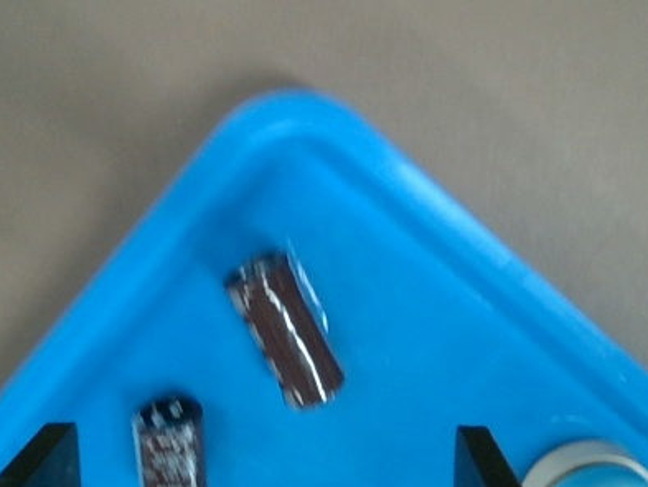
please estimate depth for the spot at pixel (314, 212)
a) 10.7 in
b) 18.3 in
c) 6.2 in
a
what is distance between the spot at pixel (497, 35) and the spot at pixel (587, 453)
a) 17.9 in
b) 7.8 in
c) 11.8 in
b
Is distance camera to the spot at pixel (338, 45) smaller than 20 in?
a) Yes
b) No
a
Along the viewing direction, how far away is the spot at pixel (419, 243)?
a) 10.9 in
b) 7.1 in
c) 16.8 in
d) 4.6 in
a
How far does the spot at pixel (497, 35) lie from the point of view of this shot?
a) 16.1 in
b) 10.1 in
b
